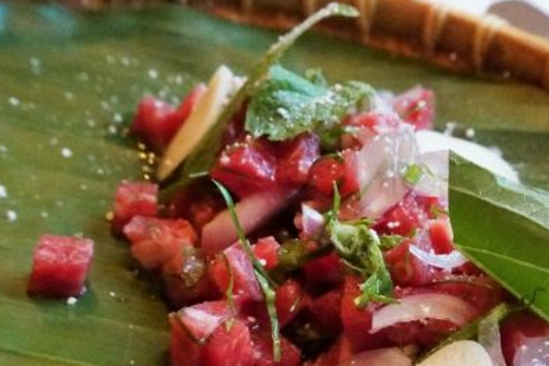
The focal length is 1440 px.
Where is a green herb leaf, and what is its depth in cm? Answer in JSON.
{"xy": [539, 261], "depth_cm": 20.7}
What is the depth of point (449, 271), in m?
0.218
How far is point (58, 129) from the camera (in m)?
0.263
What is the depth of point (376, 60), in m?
0.292
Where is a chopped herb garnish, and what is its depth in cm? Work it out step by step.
Location: (246, 94)
Edge pixels: (169, 186), (330, 3)
Size in pixels = √((330 - 169)² + (186 - 3)²) = 244 px
Physical size ≈ 4.1 cm
Distance = focal length · physical size / size in pixels = 1440 · 4.1 / 244 = 24.2 cm
